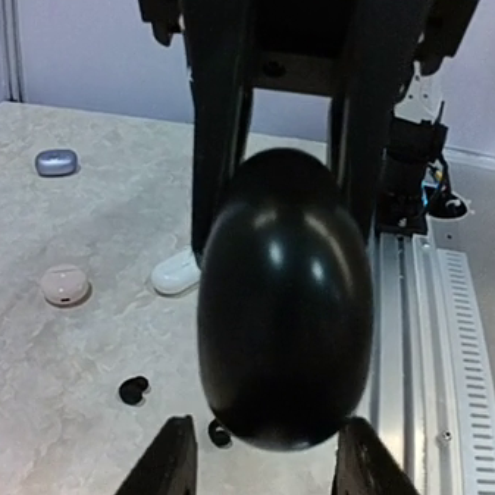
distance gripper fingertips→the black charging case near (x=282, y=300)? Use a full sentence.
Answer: The gap from the gripper tips to the black charging case is around 2.0 in.
